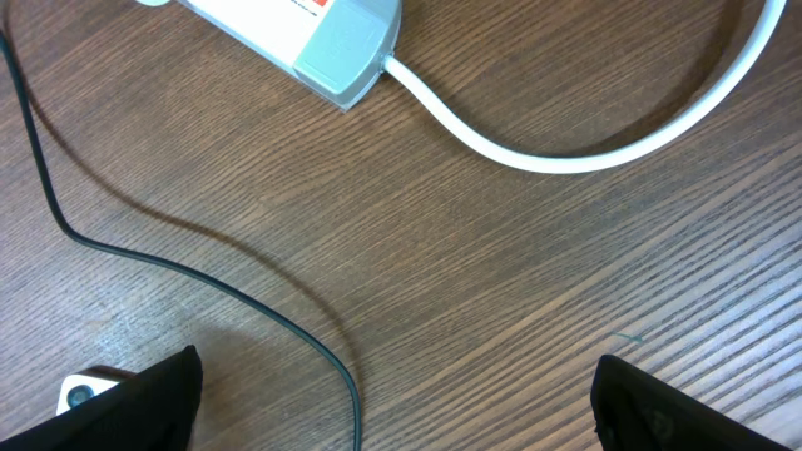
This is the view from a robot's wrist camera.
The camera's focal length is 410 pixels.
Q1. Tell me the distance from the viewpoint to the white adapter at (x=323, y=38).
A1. 19.7 cm

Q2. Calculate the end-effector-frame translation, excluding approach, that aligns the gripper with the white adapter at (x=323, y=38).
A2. 3.6 cm to the left and 7.2 cm up

